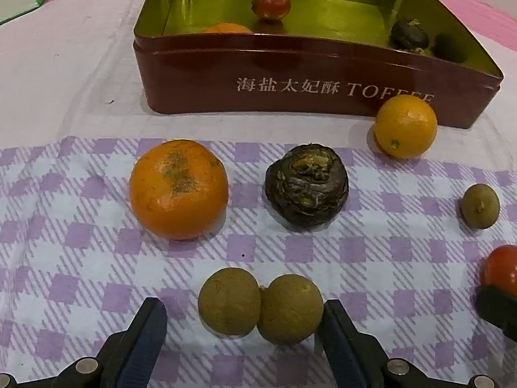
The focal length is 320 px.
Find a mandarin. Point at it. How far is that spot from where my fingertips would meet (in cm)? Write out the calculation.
Where the fingertips would meet: pixel (241, 305), depth ~ 13.1 cm
Mandarin: pixel (178, 189), depth ~ 11.4 cm
Forward = object depth - fingertip depth = 11.4 - 13.1 = -1.7 cm
Right of the fingertips ~ -2.3 cm
Down from the fingertips ~ -4.7 cm
Distance = sqrt(forward**2 + right**2 + down**2) = sqrt((-1.7)**2 + (-2.3)**2 + (-4.7)**2) = 5.5 cm
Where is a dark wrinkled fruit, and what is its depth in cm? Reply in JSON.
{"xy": [305, 185], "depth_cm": 12.8}
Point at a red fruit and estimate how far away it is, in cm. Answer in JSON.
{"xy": [271, 4], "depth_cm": 20.0}
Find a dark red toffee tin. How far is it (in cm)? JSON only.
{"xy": [291, 91], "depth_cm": 15.9}
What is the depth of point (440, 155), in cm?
16.7
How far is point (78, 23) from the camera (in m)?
0.22
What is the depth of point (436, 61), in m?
0.13
